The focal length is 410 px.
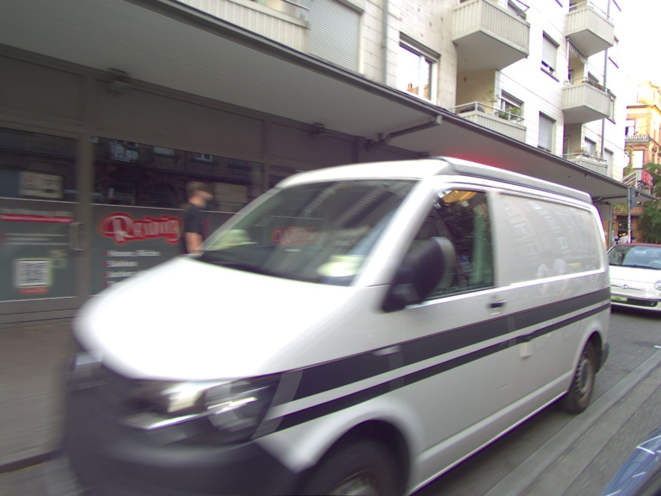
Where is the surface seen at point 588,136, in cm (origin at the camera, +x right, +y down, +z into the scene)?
(1149, -479, 1853)

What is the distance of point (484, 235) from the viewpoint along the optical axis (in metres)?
2.42

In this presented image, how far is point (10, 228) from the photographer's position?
5049mm

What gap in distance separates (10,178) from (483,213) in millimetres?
11923

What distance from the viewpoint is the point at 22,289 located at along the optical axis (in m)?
5.15

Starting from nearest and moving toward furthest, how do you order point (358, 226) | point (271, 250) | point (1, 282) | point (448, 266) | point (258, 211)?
point (358, 226), point (271, 250), point (448, 266), point (258, 211), point (1, 282)

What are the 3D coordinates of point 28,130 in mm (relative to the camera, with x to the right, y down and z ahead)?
(-3842, -1438, 5108)

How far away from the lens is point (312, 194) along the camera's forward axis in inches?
133

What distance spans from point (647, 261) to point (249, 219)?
9726 mm

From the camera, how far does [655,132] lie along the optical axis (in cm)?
4463

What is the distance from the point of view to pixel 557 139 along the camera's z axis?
15.9m

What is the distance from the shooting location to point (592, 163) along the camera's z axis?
16.0 m

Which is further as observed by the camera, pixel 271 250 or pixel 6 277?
pixel 6 277

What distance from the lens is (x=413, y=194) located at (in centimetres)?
196

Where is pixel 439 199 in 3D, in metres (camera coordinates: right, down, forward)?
(0.62, -0.27, 2.34)

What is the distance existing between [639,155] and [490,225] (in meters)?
52.9

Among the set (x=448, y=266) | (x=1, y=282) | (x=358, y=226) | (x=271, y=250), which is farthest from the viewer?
(x=1, y=282)

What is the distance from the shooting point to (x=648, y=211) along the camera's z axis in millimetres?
42071

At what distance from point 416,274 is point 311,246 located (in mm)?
902

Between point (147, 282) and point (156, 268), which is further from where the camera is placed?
point (156, 268)

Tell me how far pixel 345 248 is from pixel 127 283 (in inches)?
51.2

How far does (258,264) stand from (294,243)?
0.99ft

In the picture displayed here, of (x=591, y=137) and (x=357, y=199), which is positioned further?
(x=591, y=137)
